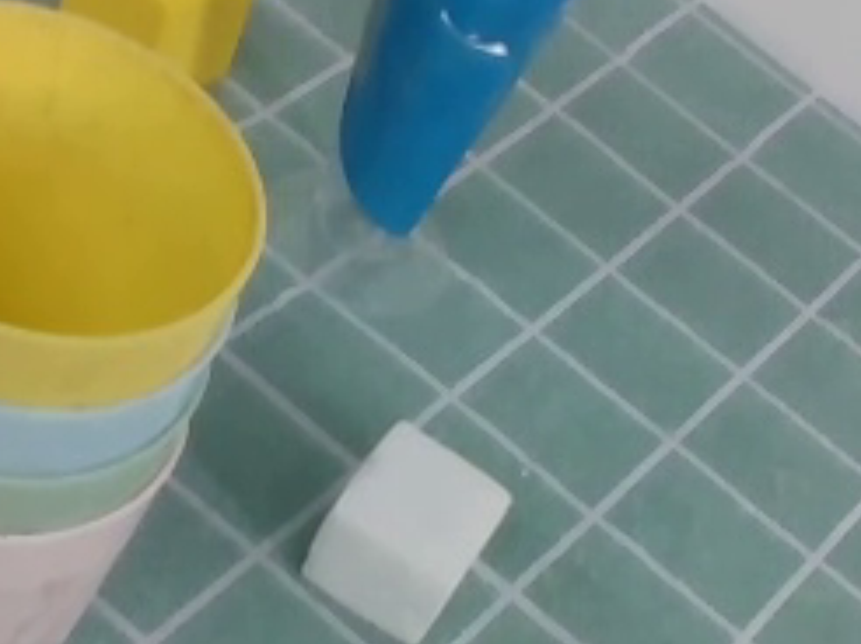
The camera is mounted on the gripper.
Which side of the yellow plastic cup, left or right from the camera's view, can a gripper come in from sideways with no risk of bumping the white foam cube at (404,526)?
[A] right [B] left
B
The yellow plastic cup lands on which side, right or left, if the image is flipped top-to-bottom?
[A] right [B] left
B
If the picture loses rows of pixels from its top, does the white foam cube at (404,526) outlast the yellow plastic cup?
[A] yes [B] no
A
